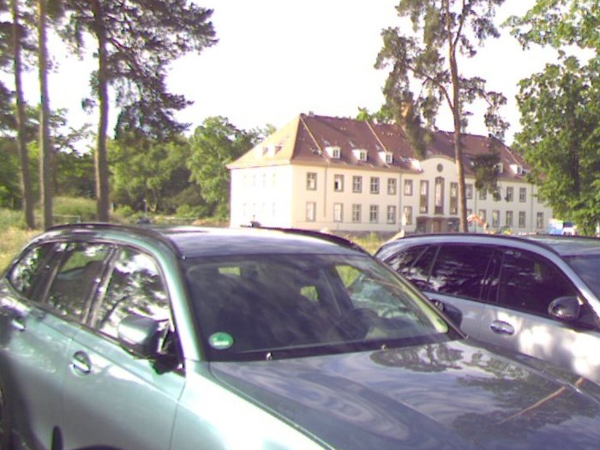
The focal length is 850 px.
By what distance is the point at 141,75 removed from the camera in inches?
1931

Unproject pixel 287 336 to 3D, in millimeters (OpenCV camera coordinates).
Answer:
(-56, 601, 4845)

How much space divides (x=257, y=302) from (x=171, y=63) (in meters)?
46.7

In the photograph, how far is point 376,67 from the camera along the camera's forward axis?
2293 inches

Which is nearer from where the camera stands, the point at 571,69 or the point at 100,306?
the point at 100,306

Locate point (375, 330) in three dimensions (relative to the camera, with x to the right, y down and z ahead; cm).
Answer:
(37, 49, 412)

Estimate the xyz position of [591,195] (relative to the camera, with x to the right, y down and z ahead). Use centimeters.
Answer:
(2567, -260, 7216)

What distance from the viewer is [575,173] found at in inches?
2957

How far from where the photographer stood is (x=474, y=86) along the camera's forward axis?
5865cm

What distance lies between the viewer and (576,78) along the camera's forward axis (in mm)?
76488

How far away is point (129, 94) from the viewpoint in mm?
50492

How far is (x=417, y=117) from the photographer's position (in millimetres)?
59651

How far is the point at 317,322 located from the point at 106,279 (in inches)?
49.2

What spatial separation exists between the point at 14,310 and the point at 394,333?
2.22 meters

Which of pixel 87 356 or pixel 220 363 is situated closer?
pixel 87 356

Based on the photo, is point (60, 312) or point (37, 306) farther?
point (37, 306)

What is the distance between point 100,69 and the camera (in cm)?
4467

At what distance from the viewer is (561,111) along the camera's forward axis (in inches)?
2869

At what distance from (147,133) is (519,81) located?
40.7 meters

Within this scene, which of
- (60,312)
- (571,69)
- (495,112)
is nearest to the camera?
(60,312)

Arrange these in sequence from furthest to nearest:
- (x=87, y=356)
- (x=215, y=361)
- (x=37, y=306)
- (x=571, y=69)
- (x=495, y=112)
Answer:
1. (x=571, y=69)
2. (x=495, y=112)
3. (x=215, y=361)
4. (x=37, y=306)
5. (x=87, y=356)

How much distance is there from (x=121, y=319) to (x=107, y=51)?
42.4 meters

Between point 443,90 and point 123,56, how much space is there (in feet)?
74.2
